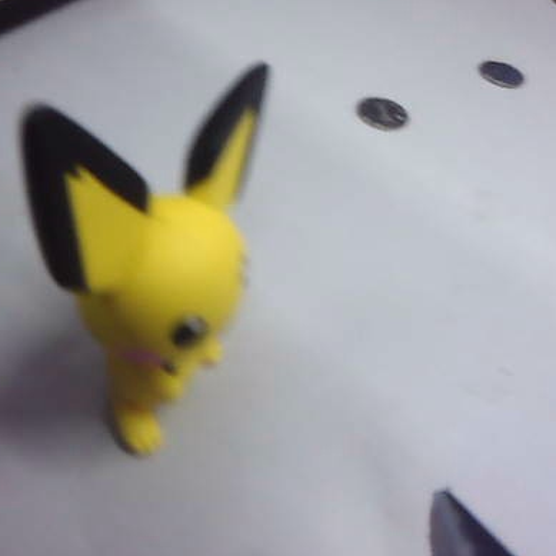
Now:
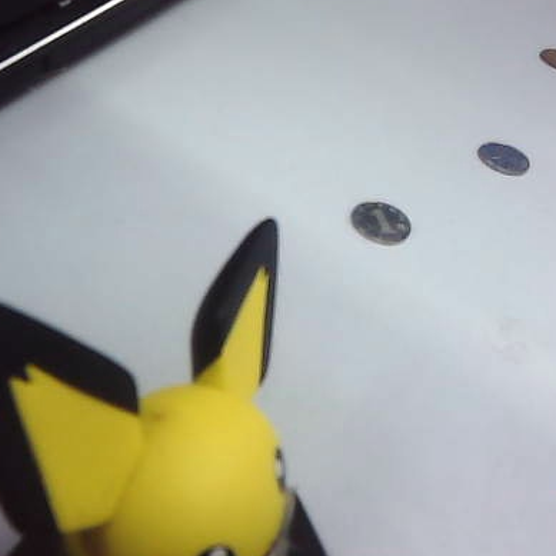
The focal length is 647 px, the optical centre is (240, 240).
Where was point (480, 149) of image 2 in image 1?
[481, 66]
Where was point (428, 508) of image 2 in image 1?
[394, 306]
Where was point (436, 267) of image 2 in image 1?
[427, 150]
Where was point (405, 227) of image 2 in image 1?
[402, 118]
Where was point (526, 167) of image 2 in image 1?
[521, 83]
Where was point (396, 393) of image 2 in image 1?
[379, 232]
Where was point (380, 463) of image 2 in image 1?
[359, 274]
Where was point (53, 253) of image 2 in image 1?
[105, 112]
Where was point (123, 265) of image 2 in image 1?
[161, 125]
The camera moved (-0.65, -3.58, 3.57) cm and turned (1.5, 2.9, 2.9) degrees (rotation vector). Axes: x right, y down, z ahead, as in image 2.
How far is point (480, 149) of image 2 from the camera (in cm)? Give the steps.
Same point in image 1: (481, 66)
Lens distortion: small
Corrected for the turn = (481, 66) rotated by (-1.5, -2.9, -2.9) degrees = (434, 76)
Parallax in y = 76 - 149 = -73 px
Pixels from centre = 76 - 240 = -164 px
Depth = (focal length * move down - pixels from centre * move ahead) / parallax = (647 * (-3.58) - (-164) * 3.57) / (-73) = (-2316.26 - (-585.48)) / (-73) = -1730.78 / (-73) = 23.7 cm
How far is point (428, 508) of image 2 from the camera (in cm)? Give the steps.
Same point in image 1: (394, 306)
Lens distortion: small
Corrected for the turn = (394, 306) rotated by (-1.5, -2.9, -2.9) degrees = (364, 315)
Parallax in y = 315 - 508 = -193 px
Pixels from centre = 315 - 240 = 75 px
Depth = (focal length * move down - pixels from centre * move ahead) / parallax = (647 * (-3.58) - 75 * 3.57) / (-193) = (-2316.26 - 267.75) / (-193) = -2584.01 / (-193) = 13.4 cm
